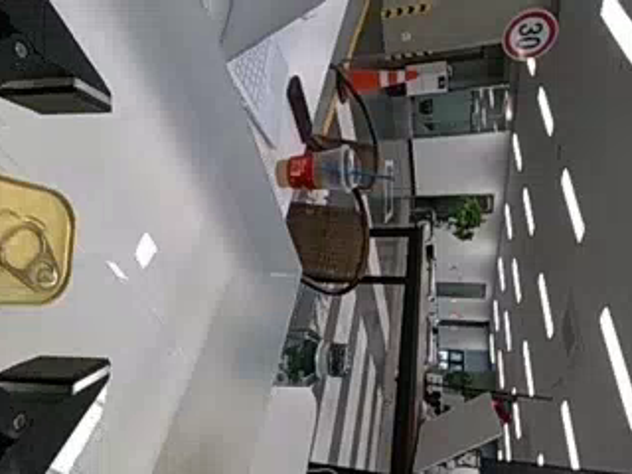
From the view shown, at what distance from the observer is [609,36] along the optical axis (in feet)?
15.441

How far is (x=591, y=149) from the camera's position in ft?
16.875

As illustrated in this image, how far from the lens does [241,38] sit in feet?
2.194

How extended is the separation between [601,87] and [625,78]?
652 mm

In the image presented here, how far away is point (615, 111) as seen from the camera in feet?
14.780

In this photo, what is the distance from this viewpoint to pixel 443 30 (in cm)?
740.7

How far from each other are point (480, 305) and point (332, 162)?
882.4 centimetres

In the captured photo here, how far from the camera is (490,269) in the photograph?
359.45 inches

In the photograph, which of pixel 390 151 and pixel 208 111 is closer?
pixel 208 111

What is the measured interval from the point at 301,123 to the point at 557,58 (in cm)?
710.2

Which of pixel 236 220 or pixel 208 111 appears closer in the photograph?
pixel 208 111

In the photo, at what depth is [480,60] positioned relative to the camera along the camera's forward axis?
10.233 meters

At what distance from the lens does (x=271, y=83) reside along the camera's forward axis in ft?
2.946

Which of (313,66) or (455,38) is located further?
(455,38)

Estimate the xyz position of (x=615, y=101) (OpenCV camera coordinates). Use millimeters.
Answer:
(3114, -1413, 4509)

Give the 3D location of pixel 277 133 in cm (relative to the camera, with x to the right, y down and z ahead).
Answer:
(-8.4, -22.5, 92.2)

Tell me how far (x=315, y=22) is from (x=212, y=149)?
0.980 m
